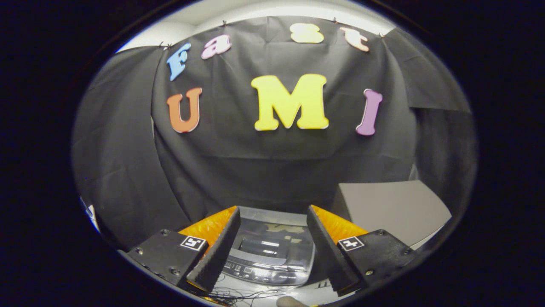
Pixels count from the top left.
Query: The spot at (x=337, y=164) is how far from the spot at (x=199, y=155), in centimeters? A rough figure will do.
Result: approximately 84 centimeters
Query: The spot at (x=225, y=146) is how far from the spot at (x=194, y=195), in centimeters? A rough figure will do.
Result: approximately 59 centimeters
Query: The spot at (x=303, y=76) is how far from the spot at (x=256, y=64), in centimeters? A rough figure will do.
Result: approximately 26 centimeters
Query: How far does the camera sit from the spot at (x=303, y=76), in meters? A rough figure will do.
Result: approximately 0.55 meters
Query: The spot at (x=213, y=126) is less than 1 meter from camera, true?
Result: yes
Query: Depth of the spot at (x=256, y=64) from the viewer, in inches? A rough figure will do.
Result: approximately 22 inches
